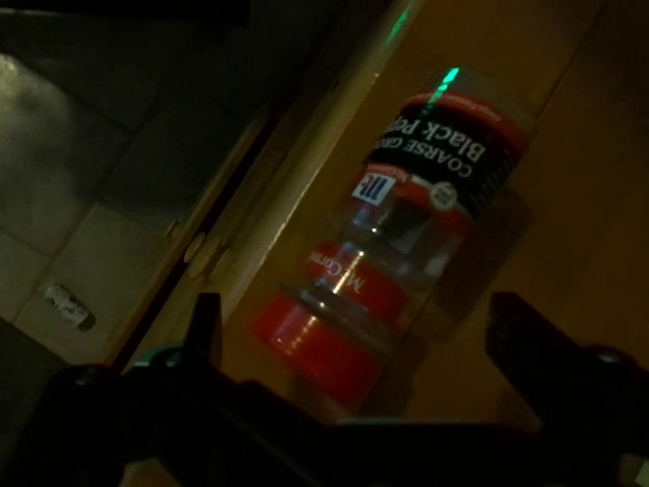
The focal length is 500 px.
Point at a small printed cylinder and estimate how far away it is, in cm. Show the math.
Location: (66, 306)
Opposite edges: (48, 287), (91, 327)
Apparent span = √((91 − 48)² + (327 − 287)²) = 59 px
True span ≈ 11.8 cm
Depth = focal length × true span / apparent span = 500 × 11.8 / 59 = 100.0 cm
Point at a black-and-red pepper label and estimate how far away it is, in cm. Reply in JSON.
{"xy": [438, 153], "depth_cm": 18.1}
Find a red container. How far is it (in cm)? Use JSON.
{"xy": [401, 233], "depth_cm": 18.2}
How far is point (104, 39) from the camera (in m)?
0.996
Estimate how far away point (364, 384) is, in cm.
18.1
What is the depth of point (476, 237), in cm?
25.2
